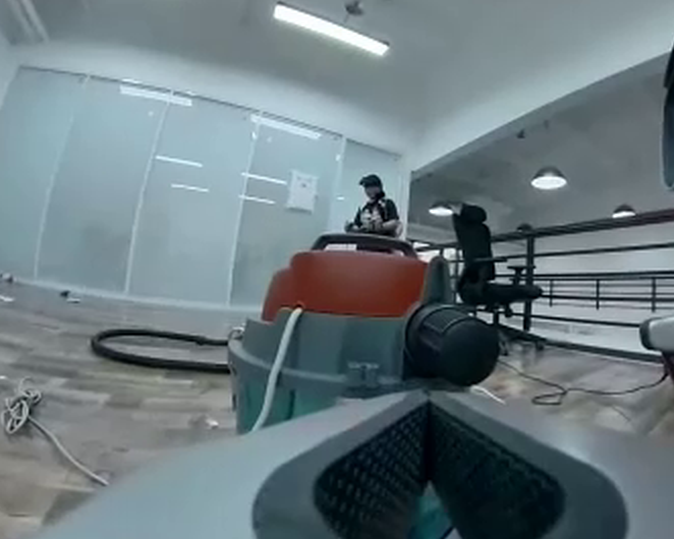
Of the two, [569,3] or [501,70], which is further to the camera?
[501,70]

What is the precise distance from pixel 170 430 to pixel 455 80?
14.671 feet

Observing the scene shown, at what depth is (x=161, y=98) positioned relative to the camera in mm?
3352

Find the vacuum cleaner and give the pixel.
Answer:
(355, 320)

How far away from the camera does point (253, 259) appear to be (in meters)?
3.75

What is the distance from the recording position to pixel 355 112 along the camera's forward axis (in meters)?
4.09

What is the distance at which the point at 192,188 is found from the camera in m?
3.52

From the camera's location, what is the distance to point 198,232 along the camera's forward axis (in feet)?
11.64

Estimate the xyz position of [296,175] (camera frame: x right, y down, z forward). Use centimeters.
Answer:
(-54.4, -117.1, 387.7)

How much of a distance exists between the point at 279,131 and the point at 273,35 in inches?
56.55

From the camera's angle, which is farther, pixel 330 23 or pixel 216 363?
pixel 330 23

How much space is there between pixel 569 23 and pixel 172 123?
4446 mm

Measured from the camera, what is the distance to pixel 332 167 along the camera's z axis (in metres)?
4.03

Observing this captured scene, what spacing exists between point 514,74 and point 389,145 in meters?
2.07

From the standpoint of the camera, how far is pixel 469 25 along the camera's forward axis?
2932 mm

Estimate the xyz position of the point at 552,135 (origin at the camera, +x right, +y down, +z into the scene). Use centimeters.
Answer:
(333.0, -214.6, 376.0)

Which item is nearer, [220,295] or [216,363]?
[216,363]

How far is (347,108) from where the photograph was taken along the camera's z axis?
4054mm
